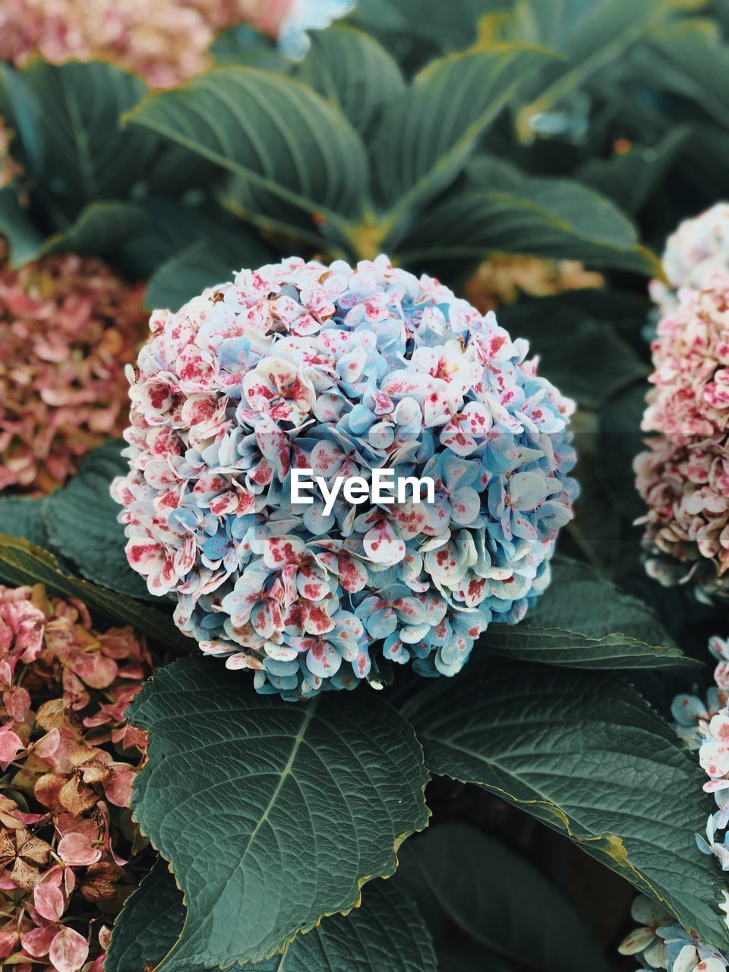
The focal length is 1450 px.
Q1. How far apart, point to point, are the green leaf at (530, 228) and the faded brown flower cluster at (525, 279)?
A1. 122mm

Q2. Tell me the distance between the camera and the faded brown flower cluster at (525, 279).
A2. 837mm

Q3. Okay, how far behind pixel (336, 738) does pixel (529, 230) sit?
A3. 152mm

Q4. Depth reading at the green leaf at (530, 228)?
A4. 716mm

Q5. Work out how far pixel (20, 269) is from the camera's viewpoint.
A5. 747mm

